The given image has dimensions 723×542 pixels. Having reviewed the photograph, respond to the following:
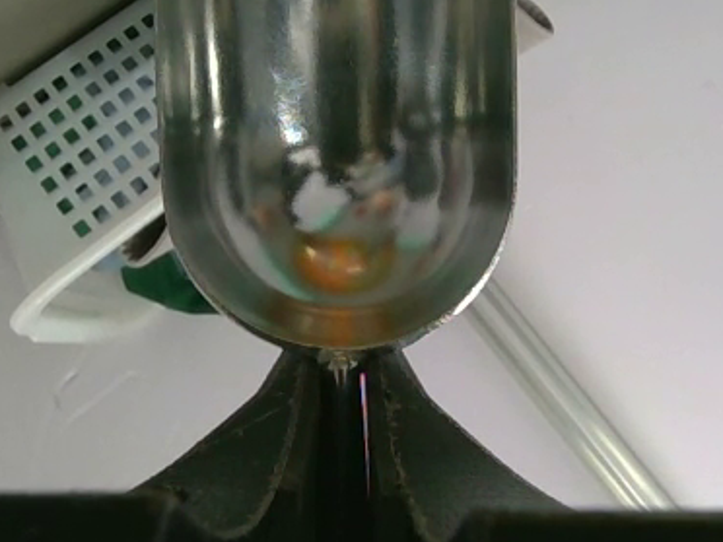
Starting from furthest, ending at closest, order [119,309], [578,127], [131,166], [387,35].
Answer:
1. [578,127]
2. [119,309]
3. [131,166]
4. [387,35]

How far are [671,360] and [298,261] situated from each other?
1.936 feet

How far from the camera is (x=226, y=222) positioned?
0.113m

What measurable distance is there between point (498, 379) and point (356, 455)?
0.629 meters

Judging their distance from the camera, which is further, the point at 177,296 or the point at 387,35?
the point at 177,296

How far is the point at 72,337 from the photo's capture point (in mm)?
435

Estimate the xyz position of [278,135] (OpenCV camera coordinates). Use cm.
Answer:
(-1.2, -2.0, 11.0)

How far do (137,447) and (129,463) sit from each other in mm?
12

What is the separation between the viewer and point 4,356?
0.513 m

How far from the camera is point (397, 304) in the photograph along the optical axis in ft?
0.365

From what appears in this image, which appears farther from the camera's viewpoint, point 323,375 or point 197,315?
point 197,315

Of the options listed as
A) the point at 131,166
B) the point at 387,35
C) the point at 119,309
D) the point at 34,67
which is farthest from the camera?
the point at 119,309

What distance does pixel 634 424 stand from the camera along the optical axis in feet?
2.299

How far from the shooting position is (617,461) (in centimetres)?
71.3

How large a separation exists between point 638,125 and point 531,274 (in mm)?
186

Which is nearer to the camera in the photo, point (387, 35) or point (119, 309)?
point (387, 35)

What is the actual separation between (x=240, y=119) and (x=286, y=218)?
16 mm

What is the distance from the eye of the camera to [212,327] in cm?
59.3

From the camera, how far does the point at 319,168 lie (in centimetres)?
10.9

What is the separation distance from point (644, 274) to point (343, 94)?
0.548 meters

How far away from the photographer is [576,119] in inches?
22.43

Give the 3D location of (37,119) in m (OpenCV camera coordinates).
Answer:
(-0.151, -0.071, 0.353)

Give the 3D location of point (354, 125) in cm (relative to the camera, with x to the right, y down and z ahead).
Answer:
(-0.1, -2.1, 10.8)
